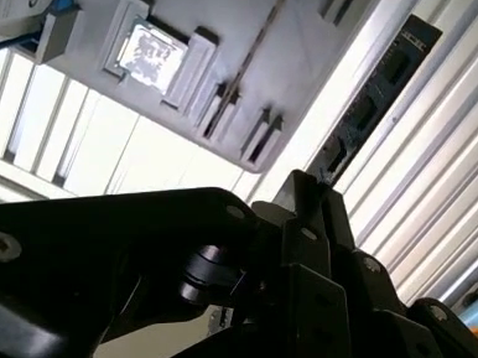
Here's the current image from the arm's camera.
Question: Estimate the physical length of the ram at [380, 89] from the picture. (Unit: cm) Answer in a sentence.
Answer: It's 5.4 cm long.

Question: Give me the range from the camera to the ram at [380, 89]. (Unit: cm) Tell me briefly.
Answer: 14.4 cm, roughly.

